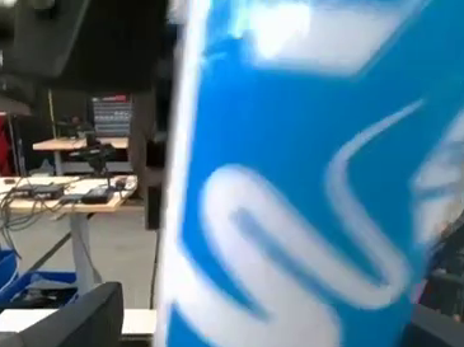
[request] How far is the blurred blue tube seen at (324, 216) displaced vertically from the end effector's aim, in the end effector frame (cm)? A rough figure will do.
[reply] Approximately 4 centimeters up.
